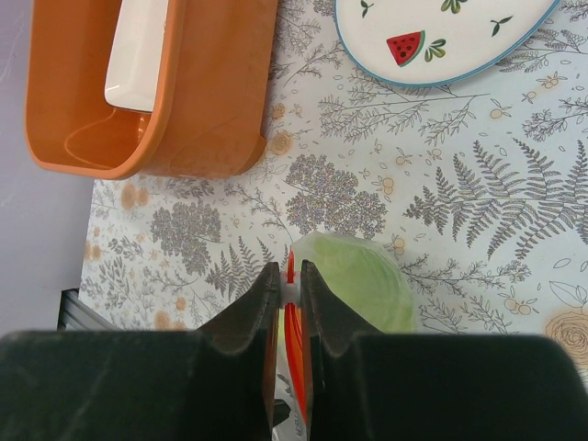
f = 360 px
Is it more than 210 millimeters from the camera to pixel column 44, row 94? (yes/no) yes
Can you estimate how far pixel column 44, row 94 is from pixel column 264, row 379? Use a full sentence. Between pixel column 264, row 379 and pixel column 44, row 94, the distance is 514 millimeters.
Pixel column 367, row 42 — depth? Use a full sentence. The range from the camera to pixel column 367, row 42 is 357 millimeters.
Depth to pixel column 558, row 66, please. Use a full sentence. In camera coordinates, pixel column 558, row 66 has a depth of 279 millimeters.
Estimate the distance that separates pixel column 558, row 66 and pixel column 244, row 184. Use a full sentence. As the crow flies, pixel column 558, row 66 to pixel column 244, row 184 is 331 millimeters.
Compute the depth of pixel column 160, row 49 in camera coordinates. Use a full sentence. Relative to the camera, pixel column 160, row 49 sits at a depth of 426 millimeters.
